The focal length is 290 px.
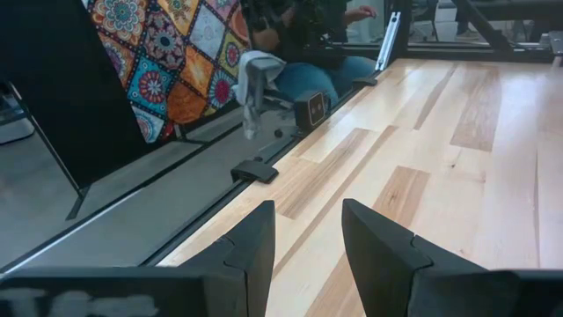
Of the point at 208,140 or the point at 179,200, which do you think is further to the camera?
the point at 208,140

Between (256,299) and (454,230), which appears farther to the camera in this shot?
(454,230)

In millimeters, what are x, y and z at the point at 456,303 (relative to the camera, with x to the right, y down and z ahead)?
(29, 24, 47)

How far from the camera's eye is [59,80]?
1453 mm

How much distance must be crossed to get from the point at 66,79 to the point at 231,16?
1.375m

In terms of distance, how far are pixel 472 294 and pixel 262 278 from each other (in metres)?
0.049

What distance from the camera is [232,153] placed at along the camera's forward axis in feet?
6.496

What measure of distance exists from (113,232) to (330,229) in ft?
4.932

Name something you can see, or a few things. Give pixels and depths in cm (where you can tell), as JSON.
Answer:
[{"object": "patterned cloth", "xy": [163, 61], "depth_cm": 194.5}, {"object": "seated person", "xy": [321, 75]}]

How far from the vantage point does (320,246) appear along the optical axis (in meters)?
0.257

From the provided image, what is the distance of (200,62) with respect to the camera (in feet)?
7.209

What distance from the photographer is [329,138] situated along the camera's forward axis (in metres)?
0.420

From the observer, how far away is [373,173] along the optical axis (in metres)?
0.341

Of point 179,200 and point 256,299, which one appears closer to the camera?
point 256,299

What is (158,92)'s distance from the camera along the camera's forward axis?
196.9 cm

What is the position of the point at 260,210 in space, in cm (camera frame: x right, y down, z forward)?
(-0.7, 1.6, 9.2)

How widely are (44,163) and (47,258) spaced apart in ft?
3.776

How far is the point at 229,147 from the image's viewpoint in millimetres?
2059
